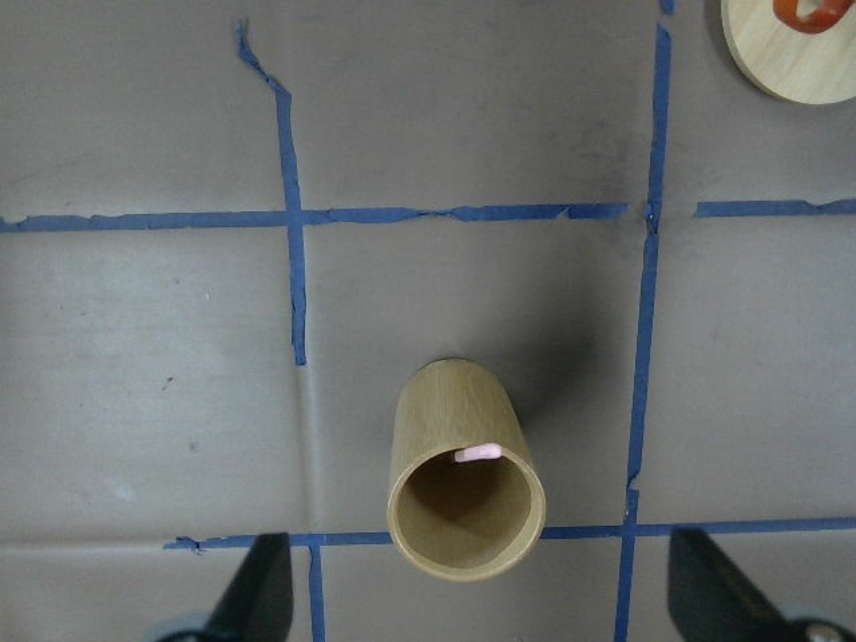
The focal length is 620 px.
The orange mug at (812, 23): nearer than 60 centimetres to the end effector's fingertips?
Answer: Yes.
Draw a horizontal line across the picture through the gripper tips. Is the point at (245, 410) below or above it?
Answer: Above.
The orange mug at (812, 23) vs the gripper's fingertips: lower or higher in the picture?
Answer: Higher.
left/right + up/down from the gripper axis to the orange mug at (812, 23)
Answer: 16.3 centimetres to the right and 18.3 centimetres up.
